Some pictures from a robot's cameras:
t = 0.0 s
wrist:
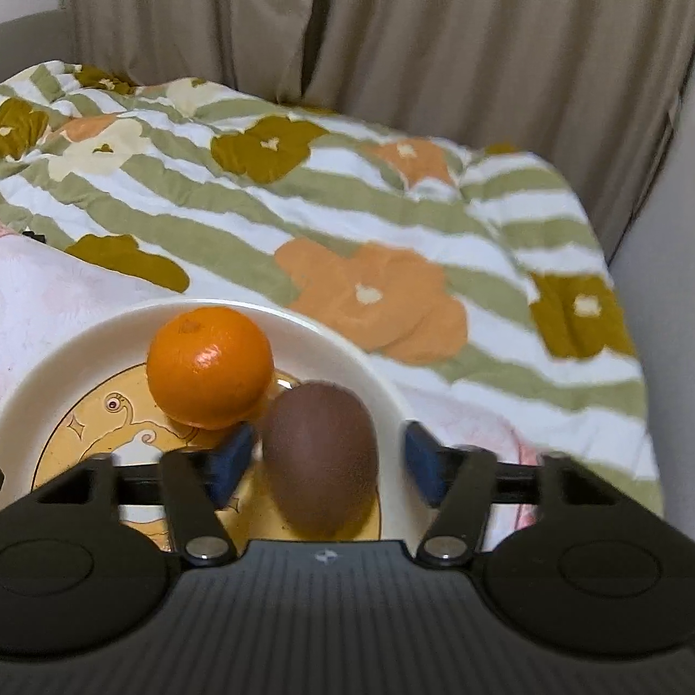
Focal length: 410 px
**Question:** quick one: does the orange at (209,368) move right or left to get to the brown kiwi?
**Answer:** right

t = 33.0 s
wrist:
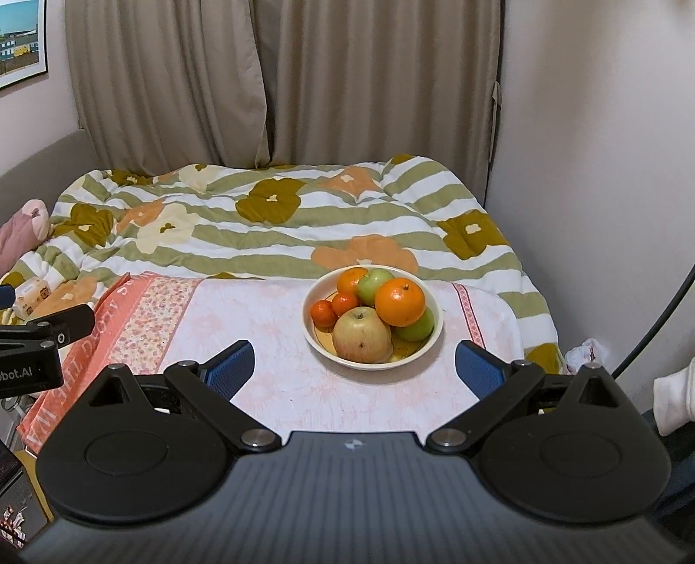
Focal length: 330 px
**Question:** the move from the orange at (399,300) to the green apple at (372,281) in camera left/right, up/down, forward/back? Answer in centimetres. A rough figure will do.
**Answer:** left by 3 centimeters, up by 2 centimeters, forward by 5 centimeters

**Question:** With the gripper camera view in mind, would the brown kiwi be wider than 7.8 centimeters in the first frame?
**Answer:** no

